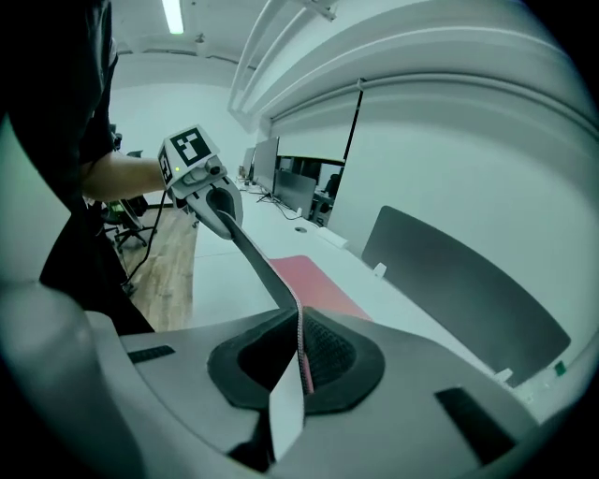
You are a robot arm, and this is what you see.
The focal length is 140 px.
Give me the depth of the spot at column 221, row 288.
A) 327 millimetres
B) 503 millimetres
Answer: A
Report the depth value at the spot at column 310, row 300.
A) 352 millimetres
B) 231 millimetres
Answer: A
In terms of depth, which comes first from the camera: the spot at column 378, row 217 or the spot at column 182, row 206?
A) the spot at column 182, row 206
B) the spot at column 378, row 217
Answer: A
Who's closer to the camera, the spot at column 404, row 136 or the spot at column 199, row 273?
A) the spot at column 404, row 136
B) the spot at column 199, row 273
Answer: B
